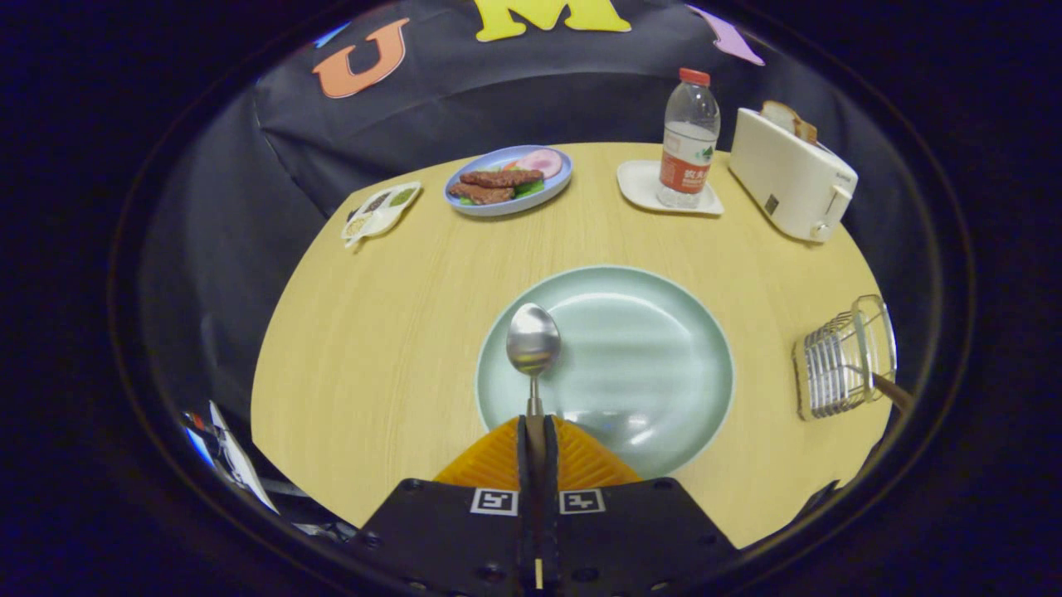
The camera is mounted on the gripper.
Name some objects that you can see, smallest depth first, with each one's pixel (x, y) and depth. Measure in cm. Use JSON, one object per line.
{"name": "light green plate", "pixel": [642, 366], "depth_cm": 20.5}
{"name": "brown meat piece", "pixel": [479, 195], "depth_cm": 34.2}
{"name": "brown meat piece", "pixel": [510, 178], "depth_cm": 34.6}
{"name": "white divided sauce dish", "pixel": [638, 180], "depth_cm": 34.8}
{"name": "pink ham slice", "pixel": [549, 162], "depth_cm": 39.2}
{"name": "white divided sauce dish", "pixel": [363, 223], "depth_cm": 39.6}
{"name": "blue oval plate", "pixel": [496, 159], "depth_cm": 42.6}

